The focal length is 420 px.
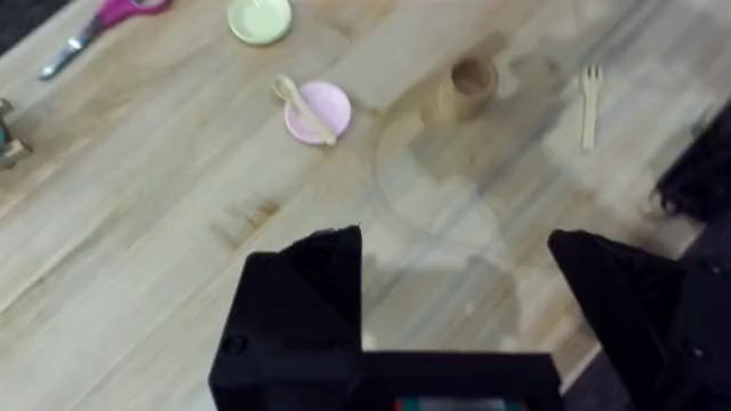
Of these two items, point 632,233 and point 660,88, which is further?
point 660,88

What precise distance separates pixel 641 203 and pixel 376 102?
327mm

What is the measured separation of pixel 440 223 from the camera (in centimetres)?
47.4

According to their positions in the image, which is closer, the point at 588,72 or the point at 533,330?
the point at 533,330

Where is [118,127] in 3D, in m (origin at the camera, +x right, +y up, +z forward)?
(-0.299, 0.101, 0.510)

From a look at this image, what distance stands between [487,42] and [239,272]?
0.411m

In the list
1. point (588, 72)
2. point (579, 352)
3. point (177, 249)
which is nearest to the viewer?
point (579, 352)

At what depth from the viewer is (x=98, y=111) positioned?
1.691 ft

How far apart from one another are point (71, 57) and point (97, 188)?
18.4 cm

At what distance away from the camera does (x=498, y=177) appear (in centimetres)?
48.4

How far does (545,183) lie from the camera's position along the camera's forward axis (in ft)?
1.579

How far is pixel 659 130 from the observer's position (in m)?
0.491

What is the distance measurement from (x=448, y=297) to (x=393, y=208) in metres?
0.116

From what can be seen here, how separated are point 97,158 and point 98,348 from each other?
0.728 feet

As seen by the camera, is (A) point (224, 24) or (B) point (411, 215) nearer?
(B) point (411, 215)

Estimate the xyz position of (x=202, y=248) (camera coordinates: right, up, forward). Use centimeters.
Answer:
(-18.2, -4.4, 47.4)

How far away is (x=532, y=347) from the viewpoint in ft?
1.460

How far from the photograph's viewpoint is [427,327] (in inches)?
17.72

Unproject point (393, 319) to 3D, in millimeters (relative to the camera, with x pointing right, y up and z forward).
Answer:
(34, -119, 453)

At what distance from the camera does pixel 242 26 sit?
1.740 ft

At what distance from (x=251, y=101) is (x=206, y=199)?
5.23 inches

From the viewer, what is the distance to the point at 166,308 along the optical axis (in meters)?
0.461

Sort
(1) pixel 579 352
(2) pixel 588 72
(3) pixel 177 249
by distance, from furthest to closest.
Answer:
(2) pixel 588 72
(3) pixel 177 249
(1) pixel 579 352
